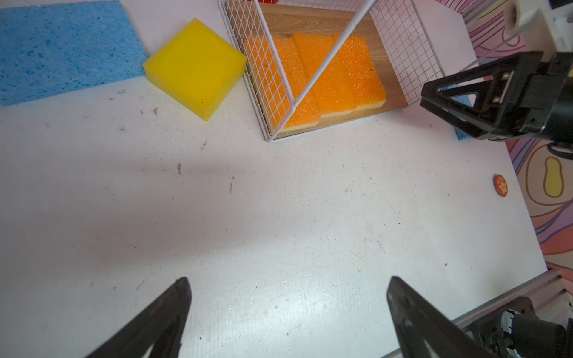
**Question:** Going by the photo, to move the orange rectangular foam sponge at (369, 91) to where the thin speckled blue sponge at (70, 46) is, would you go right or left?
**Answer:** left

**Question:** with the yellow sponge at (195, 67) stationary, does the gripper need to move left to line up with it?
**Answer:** yes

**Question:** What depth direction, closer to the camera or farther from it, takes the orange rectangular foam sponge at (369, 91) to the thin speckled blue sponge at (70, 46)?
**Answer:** closer

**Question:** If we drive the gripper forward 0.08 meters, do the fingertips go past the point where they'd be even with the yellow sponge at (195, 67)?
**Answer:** no

